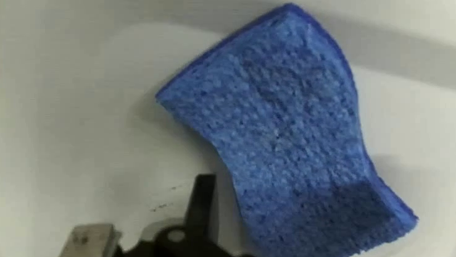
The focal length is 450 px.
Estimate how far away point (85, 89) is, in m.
0.193
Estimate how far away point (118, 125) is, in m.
0.200
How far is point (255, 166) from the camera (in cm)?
18.9
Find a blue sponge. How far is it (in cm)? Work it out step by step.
Pixel: (287, 137)
Opposite edges: (224, 38), (363, 250)
Span in pixels = √((363 - 224)² + (250 - 38)²) = 254 px
Actual span ≈ 10.8 cm
Depth = focal length × actual span / span in pixels = 450 × 10.8 / 254 = 19.1 cm
